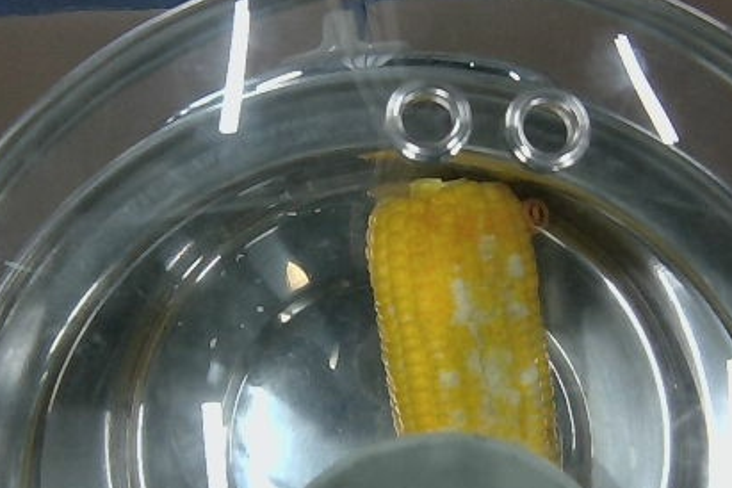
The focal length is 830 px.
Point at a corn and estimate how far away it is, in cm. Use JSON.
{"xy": [451, 255], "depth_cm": 24.0}
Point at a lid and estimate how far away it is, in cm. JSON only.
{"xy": [130, 355], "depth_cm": 27.4}
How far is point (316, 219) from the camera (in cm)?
27.9
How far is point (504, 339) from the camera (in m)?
0.243
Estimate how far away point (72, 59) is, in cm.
32.8
